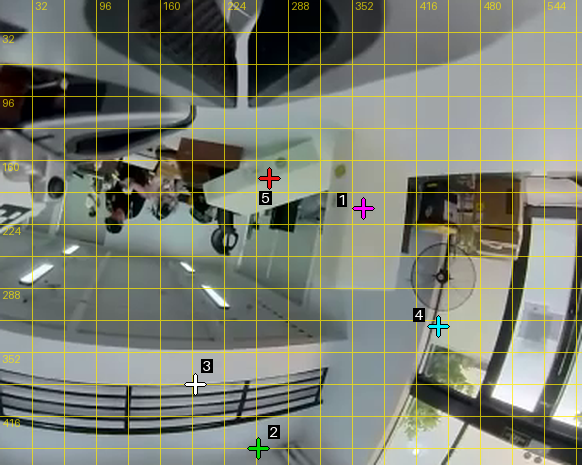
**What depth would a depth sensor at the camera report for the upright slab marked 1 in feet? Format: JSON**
{"answer_ft": 1.6}

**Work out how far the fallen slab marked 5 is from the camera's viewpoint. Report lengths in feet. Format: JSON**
{"answer_ft": 1.9}

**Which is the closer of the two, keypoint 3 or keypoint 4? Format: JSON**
{"answer": "keypoint 3"}

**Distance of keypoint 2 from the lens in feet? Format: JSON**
{"answer_ft": 10.5}

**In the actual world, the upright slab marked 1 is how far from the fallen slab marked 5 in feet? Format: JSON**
{"answer_ft": 0.7}

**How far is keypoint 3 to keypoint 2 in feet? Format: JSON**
{"answer_ft": 7.1}

